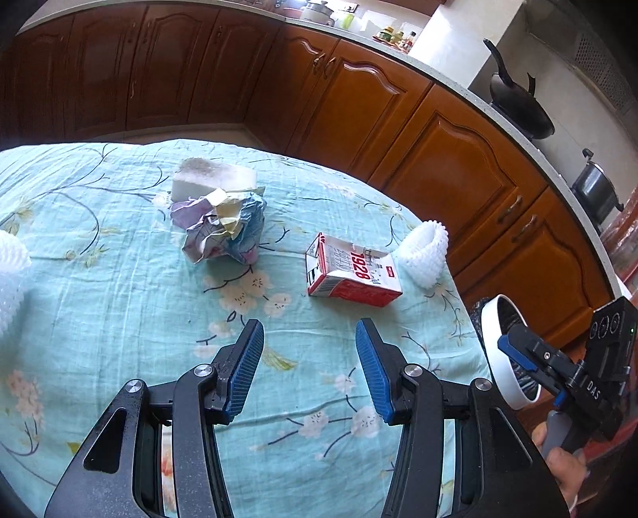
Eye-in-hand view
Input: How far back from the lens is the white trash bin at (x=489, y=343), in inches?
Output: 10 in
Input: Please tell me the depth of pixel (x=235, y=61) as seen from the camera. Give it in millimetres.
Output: 923 mm
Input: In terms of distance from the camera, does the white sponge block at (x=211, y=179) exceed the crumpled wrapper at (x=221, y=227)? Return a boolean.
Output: true
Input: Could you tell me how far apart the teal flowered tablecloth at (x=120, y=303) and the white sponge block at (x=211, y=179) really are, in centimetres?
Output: 13 cm
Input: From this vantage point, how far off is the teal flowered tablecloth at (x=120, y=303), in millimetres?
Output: 134 mm
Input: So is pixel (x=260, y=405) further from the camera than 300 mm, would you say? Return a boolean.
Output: false
